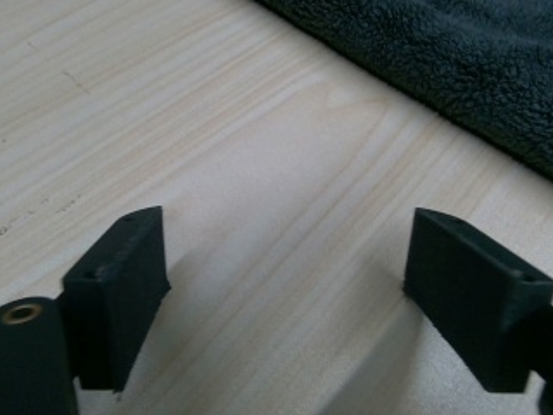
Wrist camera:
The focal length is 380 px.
Input: Work out how far pixel (374, 284) is from the camera's viewpoint. Use mm. Just the number.
Output: 109
Input: Which has the lower depth value, pixel (197, 298) or pixel (111, 284)?
Output: pixel (111, 284)
Input: Quick one: pixel (190, 199) or pixel (254, 384), which is farther out from the camera?
Output: pixel (190, 199)
